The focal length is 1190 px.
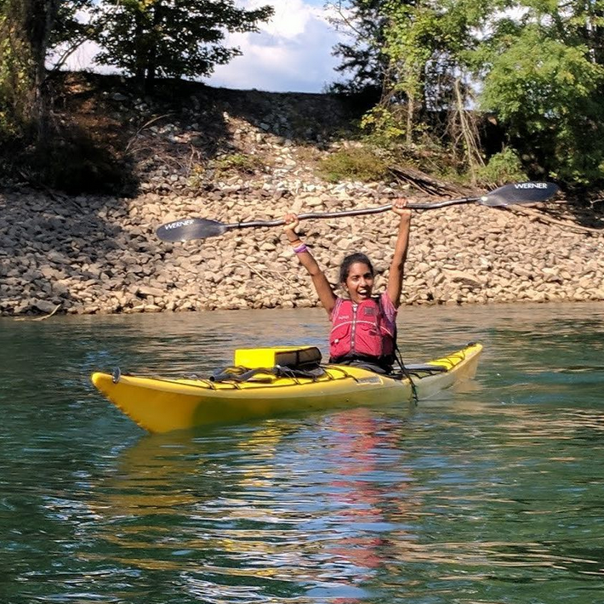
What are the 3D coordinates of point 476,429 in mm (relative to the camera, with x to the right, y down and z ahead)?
(1051, 765, 7180)

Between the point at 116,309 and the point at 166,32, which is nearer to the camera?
the point at 116,309

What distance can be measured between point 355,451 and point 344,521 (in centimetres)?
162

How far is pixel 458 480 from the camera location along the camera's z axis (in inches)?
224

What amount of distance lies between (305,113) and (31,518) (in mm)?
20199

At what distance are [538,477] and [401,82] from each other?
18322 millimetres

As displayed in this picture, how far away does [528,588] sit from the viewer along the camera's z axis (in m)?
3.99

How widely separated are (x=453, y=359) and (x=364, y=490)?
13.0 feet

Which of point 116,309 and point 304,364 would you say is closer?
point 304,364

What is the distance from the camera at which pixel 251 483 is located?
573cm

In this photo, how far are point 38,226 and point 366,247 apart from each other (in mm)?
5002

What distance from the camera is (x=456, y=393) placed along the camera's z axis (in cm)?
883

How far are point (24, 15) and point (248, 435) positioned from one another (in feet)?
49.7

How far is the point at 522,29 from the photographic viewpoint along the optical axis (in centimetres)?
2119

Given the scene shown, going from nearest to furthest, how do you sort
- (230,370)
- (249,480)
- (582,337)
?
(249,480) → (230,370) → (582,337)

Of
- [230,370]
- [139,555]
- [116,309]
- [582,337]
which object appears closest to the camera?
[139,555]

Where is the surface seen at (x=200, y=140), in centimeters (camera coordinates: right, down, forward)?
(-193, -306, 2270)

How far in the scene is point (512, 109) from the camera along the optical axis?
822 inches

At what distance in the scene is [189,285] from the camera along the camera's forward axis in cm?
1703

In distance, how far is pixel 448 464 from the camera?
6086mm

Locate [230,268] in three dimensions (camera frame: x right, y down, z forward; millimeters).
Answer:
(-1058, -495, 17578)

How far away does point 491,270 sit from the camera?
18.3 m
